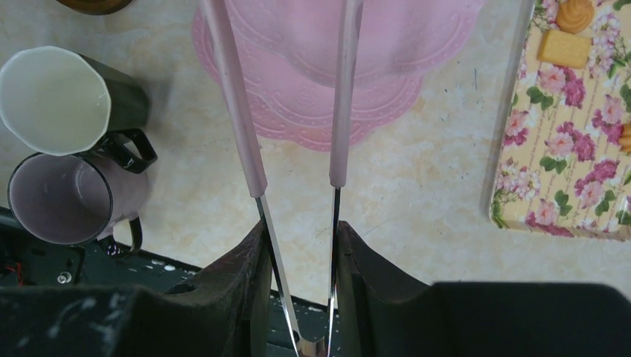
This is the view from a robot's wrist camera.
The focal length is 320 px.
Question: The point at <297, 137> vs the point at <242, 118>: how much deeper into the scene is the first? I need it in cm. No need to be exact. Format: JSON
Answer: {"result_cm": 26}

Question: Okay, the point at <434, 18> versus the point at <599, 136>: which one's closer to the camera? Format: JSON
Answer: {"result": "point at <434, 18>"}

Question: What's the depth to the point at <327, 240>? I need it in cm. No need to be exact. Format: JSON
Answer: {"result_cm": 40}

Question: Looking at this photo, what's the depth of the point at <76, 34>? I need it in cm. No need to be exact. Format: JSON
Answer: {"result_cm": 34}

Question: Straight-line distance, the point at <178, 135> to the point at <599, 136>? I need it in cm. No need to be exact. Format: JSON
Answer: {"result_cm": 52}

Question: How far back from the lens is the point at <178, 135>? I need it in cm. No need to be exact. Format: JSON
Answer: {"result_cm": 37}

